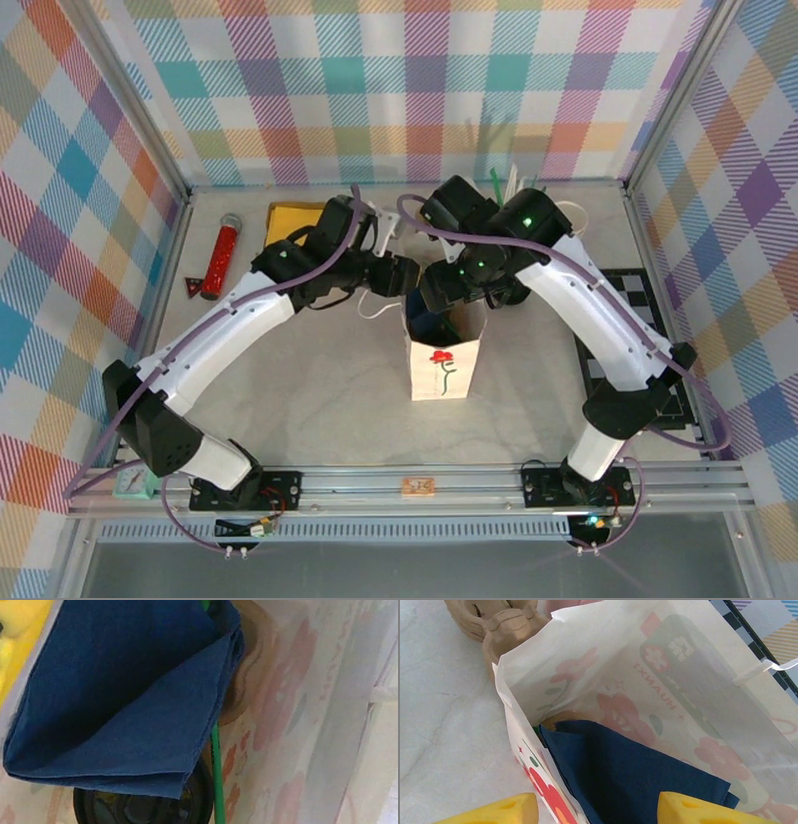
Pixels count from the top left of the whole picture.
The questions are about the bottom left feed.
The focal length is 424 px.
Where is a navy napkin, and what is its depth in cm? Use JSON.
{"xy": [121, 673], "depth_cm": 22.0}
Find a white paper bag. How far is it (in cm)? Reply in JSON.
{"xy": [315, 717], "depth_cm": 19.1}
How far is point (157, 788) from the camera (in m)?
0.145
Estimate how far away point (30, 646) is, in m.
0.094
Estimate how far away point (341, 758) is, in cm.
14.1
